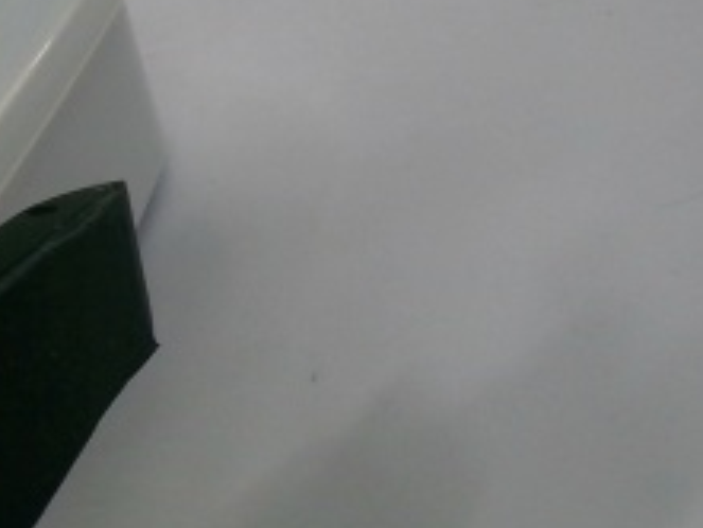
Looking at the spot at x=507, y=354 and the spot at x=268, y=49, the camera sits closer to the spot at x=507, y=354.
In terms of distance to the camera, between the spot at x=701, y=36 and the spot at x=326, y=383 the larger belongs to the spot at x=701, y=36.
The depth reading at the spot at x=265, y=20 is 21.2 centimeters.
